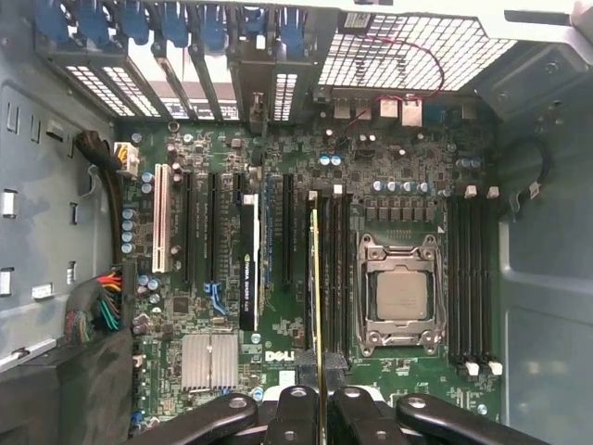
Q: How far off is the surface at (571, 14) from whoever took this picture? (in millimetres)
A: The surface at (571, 14) sits about 191 millimetres away.
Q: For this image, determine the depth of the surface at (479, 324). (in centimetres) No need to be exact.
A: The surface at (479, 324) sits about 32 centimetres away.
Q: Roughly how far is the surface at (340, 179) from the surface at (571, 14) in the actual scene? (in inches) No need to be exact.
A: Around 7 inches.
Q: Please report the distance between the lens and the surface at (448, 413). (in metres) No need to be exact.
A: 0.10 metres or so.
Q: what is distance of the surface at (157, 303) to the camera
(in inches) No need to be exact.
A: That's 12 inches.
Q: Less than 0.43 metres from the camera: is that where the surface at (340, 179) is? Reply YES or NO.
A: YES
